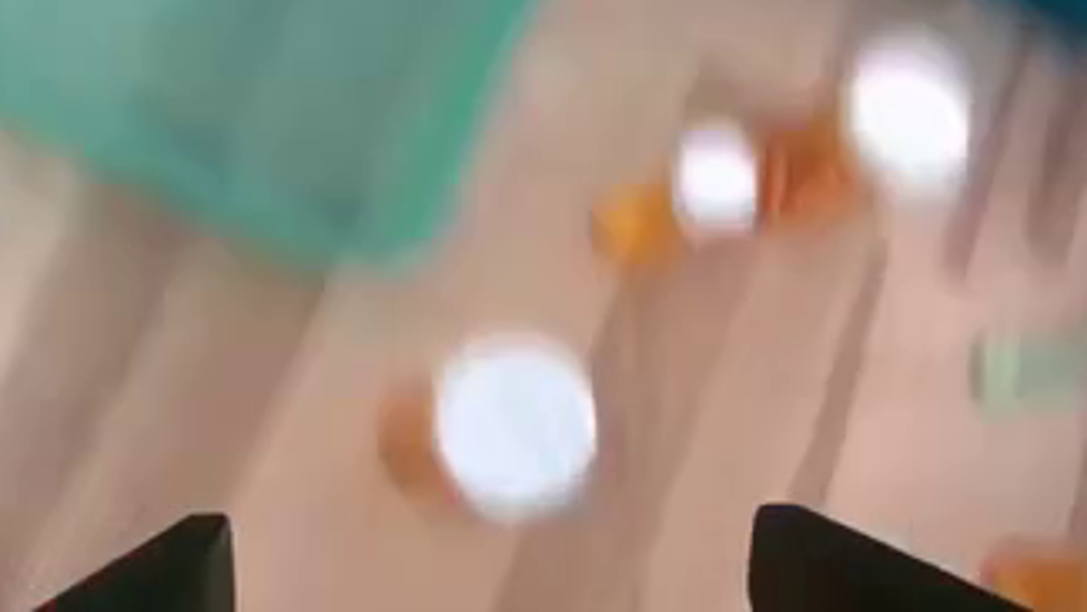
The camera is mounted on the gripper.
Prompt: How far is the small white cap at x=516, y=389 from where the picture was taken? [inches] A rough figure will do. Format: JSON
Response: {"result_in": 11}

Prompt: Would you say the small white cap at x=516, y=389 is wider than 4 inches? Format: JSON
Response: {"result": false}

